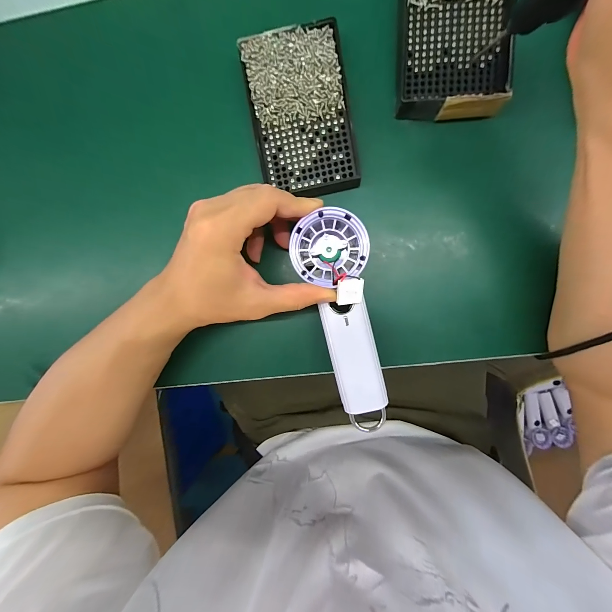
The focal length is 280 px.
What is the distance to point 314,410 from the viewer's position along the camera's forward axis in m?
0.443

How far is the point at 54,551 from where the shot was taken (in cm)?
21.1

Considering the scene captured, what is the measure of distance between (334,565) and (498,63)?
17.49 inches

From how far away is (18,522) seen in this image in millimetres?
226

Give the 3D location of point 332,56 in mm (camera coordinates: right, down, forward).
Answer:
(23, -214, 238)

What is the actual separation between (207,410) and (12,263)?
0.806m

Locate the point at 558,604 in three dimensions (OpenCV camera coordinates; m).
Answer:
(0.153, 0.181, 0.168)

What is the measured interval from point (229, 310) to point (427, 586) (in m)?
0.254

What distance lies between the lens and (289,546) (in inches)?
9.78

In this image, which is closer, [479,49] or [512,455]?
[479,49]

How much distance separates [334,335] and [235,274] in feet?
0.329

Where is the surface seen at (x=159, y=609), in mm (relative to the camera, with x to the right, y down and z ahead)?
(-107, 221, 202)

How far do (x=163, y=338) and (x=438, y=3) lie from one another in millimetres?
360

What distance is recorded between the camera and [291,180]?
25.8 cm

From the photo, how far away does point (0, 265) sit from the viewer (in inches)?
13.79

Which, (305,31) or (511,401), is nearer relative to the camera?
(305,31)

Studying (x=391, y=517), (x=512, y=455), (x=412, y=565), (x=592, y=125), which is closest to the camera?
(x=592, y=125)

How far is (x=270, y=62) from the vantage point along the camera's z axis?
0.241 meters

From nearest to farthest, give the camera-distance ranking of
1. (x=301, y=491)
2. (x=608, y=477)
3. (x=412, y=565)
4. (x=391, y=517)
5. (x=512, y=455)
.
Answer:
(x=608, y=477) → (x=412, y=565) → (x=391, y=517) → (x=301, y=491) → (x=512, y=455)

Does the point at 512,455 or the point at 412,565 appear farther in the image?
the point at 512,455

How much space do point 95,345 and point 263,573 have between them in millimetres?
233

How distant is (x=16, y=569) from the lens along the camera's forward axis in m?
0.199

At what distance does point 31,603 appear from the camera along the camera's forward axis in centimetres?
18.6
